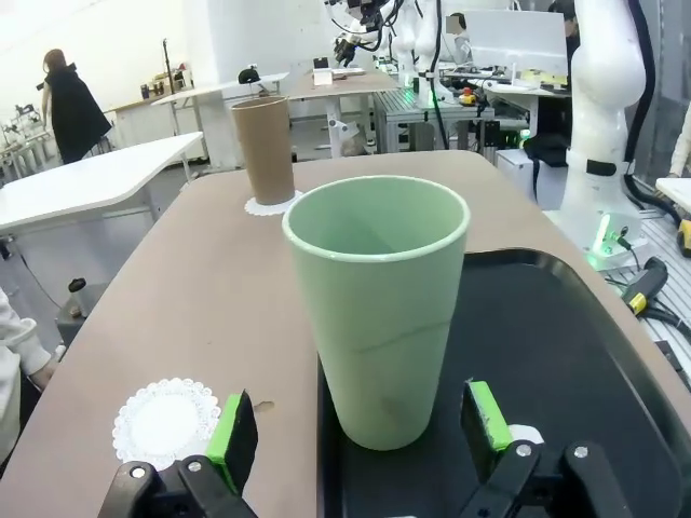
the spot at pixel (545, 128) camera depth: 210.6 cm
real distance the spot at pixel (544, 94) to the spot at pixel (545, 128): 36.3 cm
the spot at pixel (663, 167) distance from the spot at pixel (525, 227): 353.8 cm
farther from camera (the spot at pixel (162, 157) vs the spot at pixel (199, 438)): the spot at pixel (162, 157)
